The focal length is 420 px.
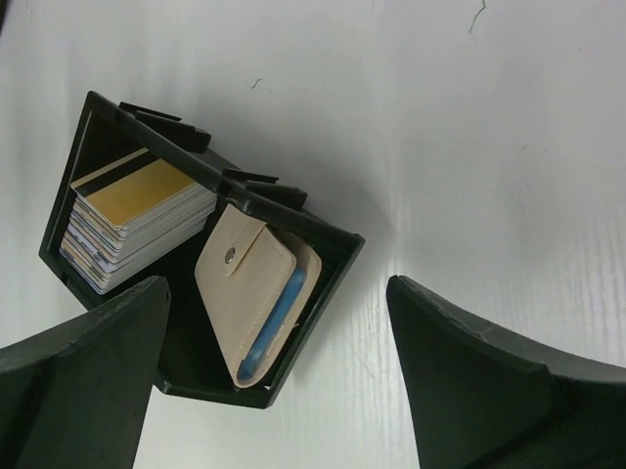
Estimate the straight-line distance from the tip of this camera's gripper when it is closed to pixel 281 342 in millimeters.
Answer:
75

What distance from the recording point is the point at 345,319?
10.16 inches

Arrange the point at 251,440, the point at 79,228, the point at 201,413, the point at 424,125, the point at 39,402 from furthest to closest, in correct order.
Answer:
the point at 201,413
the point at 251,440
the point at 79,228
the point at 424,125
the point at 39,402

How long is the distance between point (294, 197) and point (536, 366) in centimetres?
18.1

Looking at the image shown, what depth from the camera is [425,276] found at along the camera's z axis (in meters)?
0.236

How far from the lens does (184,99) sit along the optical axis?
0.312 metres

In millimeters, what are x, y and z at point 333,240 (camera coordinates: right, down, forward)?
(10, 3, 212)

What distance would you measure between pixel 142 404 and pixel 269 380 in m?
0.130

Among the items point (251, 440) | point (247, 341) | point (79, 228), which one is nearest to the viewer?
point (247, 341)

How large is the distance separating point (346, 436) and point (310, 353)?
0.054 meters

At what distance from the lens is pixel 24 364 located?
6.9 cm

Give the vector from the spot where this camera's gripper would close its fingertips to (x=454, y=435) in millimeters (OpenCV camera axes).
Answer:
(44, 27, -53)

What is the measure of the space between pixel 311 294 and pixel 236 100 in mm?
149

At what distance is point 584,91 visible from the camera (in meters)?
0.202

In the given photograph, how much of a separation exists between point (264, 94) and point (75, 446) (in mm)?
242

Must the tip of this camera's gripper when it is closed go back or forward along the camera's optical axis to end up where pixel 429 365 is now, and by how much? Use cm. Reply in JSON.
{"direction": "back", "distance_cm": 3.9}

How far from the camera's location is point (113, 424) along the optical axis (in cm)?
9.8

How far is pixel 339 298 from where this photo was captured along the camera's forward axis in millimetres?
259

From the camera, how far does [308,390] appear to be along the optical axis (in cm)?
27.1

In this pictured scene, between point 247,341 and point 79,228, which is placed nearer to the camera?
point 247,341

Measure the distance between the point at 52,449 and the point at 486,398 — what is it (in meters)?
0.079

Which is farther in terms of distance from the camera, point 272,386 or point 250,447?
point 250,447

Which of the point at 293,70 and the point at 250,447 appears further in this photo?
the point at 250,447

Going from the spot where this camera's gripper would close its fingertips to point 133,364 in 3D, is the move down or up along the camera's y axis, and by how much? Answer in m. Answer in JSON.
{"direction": "down", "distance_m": 0.018}

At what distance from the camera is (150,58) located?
0.327 meters

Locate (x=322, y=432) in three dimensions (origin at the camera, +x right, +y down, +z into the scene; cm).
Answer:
(0.6, 12.5, 26.7)

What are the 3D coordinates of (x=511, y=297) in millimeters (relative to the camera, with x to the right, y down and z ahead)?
(98, 31, 218)
